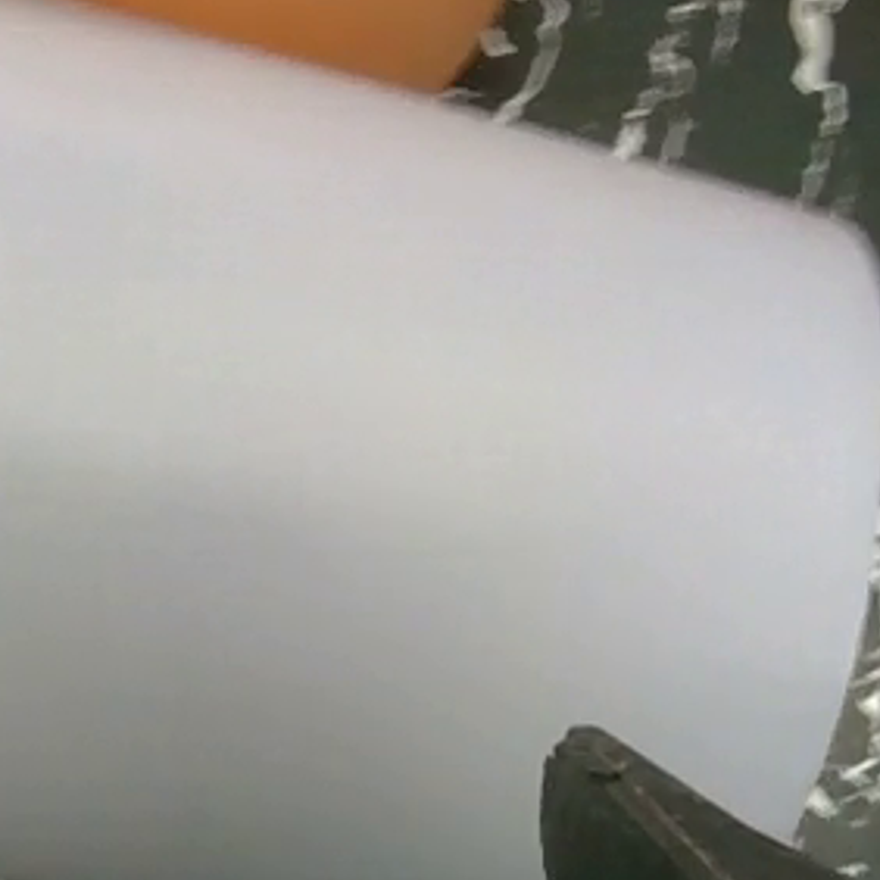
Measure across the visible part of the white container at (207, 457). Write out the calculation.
Physical size ≈ 18.2 cm
Opposite edges: (3, 878), (243, 51)
Size in pixels = √((243 − 3)² + (878 − 51)²) = 861 px
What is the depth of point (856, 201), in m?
0.46
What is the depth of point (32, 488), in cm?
24.4
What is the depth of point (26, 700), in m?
0.26
